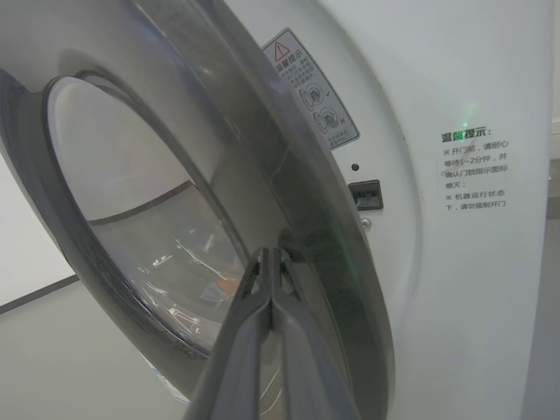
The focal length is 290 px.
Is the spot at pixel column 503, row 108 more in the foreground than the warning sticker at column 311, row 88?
Yep
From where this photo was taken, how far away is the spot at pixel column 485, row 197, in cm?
Approximately 14.3 centimeters
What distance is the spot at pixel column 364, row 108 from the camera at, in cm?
Approximately 15.4 centimeters
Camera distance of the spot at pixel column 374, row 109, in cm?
Approximately 15.0 centimeters
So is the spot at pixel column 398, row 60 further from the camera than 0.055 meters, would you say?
Yep
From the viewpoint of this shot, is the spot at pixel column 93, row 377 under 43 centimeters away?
Nope
